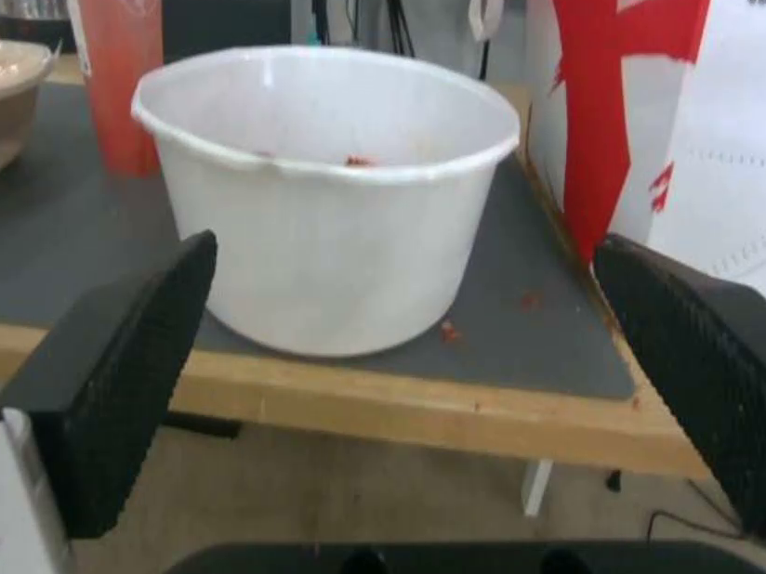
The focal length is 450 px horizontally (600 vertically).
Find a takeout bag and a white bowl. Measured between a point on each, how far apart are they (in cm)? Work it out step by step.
Takeout bag: pixel (670, 47), depth ≈ 24.5 cm
White bowl: pixel (342, 261), depth ≈ 21.2 cm
Gap across the image ≈ 19.8 cm
Depth gap = 24.5 − 21.2 = 3.3 cm
Straight-line distance = √(gap across the image² + depth gap²) = √(19.8² + 3.3²) = 20.1 cm
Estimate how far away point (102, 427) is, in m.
0.072
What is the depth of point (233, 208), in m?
0.209
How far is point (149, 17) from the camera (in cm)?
37.5
